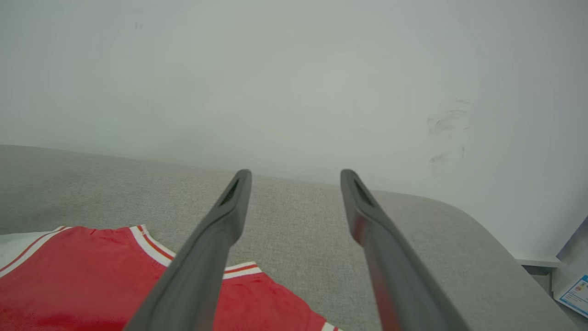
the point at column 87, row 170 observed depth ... 377 mm
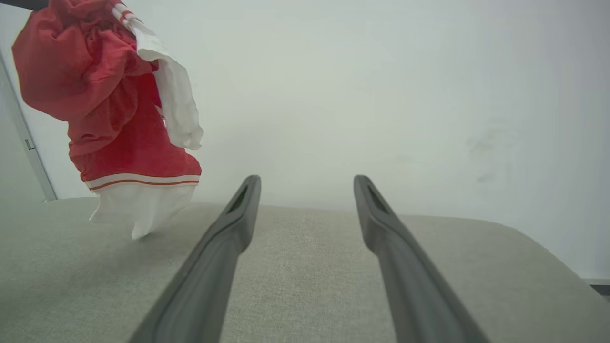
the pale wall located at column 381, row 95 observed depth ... 554 mm
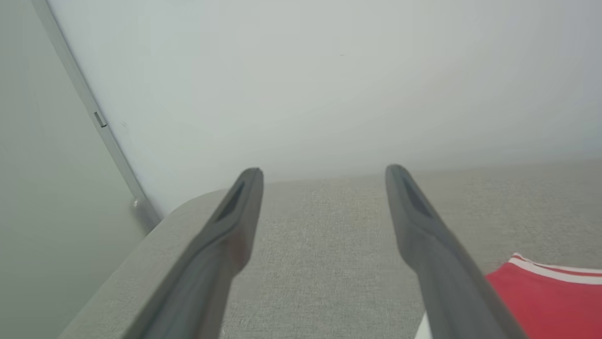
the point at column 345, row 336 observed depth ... 256 mm
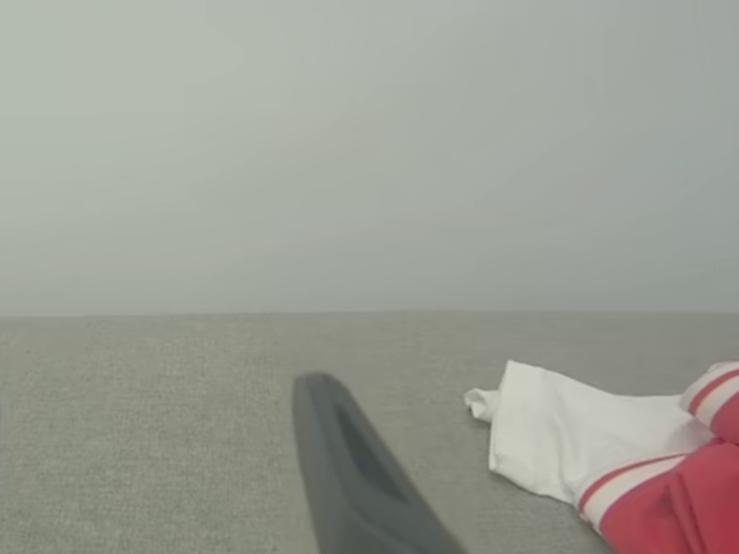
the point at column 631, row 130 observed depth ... 704 mm
